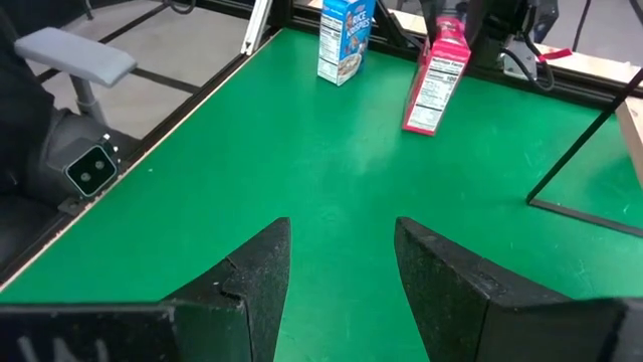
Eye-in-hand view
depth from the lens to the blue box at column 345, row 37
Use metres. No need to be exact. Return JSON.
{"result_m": 0.44}
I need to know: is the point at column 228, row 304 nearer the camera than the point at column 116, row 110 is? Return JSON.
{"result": true}
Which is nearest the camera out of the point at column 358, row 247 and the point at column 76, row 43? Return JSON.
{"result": "point at column 358, row 247"}
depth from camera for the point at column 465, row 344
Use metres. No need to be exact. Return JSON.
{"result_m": 0.07}
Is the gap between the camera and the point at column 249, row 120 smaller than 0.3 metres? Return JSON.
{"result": false}
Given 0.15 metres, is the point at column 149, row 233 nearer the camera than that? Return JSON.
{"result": false}
